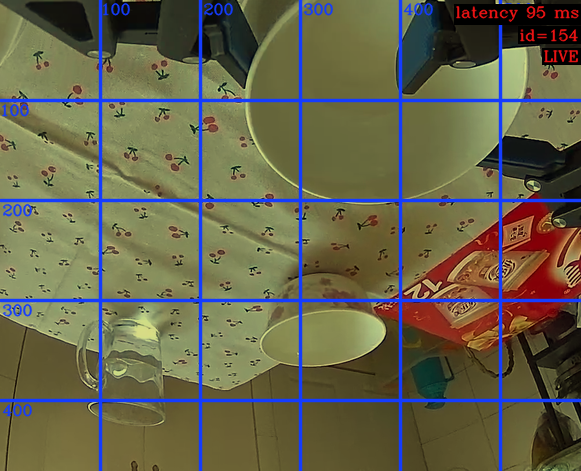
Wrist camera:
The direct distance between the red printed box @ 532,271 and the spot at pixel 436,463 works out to 149.1 cm.
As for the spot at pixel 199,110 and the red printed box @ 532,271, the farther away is the red printed box @ 532,271.
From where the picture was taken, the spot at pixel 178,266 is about 36.3 cm away.
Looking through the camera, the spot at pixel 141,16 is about 8.5 cm away.
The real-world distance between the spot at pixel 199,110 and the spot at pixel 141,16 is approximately 16.7 cm.
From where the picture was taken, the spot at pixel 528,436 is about 135.0 cm away.
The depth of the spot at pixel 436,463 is 160.1 cm.
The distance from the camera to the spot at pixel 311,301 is 34.2 cm.
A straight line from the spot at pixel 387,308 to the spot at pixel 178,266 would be 25.7 cm long.
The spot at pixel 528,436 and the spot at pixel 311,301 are 152.9 cm apart.
